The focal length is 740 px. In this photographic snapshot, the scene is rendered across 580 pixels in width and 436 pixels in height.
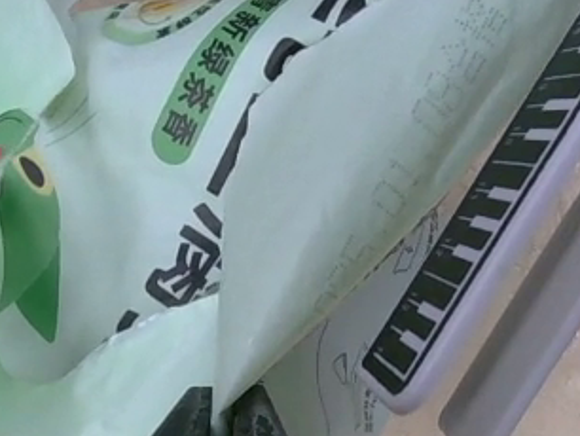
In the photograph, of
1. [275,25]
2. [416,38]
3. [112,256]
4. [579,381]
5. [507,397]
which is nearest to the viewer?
[507,397]

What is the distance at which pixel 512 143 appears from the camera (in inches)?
4.55

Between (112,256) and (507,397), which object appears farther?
(112,256)

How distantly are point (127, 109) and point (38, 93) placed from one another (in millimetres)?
38

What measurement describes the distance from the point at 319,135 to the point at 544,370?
54 mm

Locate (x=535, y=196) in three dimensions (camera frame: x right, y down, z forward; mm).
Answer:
(33, -3, 102)

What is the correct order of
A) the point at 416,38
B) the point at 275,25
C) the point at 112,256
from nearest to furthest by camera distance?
the point at 416,38 < the point at 275,25 < the point at 112,256

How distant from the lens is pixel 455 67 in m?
0.13

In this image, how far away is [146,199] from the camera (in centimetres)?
19.3

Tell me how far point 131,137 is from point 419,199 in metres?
0.09

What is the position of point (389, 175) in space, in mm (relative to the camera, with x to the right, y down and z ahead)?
(17, -7, 129)

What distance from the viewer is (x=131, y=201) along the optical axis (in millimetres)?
195

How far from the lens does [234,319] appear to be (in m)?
0.13

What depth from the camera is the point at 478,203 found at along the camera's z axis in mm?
113

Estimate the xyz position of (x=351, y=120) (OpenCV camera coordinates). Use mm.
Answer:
(10, -17, 129)

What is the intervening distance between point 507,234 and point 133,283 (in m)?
0.12

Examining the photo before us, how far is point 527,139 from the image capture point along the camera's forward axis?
112 millimetres

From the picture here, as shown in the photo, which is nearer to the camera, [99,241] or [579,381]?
[99,241]

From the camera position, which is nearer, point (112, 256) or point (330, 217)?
point (330, 217)

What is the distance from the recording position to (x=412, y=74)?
0.13 meters

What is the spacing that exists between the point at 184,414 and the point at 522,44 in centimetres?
8.9

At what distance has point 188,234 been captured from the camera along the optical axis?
0.19 meters

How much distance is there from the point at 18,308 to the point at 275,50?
10.6 cm
